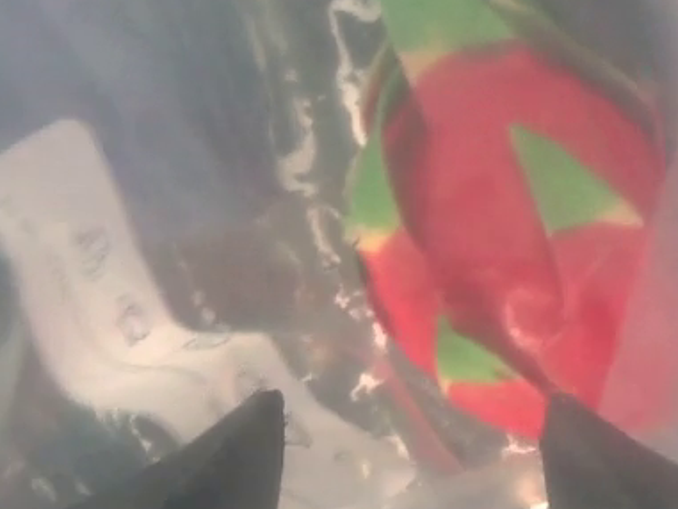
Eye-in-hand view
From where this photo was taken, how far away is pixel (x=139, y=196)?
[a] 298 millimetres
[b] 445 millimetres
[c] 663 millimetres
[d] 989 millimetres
[a] 298 millimetres
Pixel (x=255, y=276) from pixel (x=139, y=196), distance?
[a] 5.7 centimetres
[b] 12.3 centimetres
[a] 5.7 centimetres
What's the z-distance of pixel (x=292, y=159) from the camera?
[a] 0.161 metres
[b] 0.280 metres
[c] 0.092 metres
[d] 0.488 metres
[b] 0.280 metres
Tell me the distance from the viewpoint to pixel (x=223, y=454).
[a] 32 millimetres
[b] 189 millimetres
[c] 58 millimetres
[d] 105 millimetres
[d] 105 millimetres
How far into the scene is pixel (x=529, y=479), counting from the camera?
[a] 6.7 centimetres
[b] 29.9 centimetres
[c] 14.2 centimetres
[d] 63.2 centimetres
[b] 29.9 centimetres
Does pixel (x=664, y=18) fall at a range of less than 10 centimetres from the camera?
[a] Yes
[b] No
[b] No
